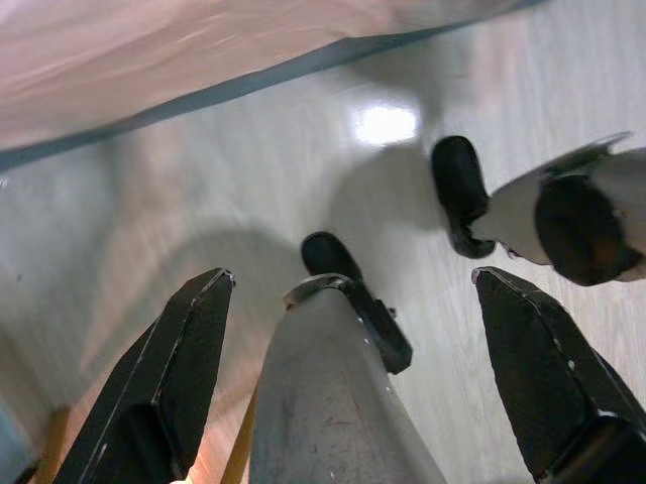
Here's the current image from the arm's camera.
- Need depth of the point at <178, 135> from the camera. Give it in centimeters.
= 59.3
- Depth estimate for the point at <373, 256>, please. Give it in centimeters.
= 65.6
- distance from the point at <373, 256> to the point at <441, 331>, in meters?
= 0.180
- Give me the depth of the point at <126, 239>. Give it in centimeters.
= 62.4
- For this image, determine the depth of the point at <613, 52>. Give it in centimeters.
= 60.9
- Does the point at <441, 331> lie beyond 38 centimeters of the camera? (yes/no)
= yes
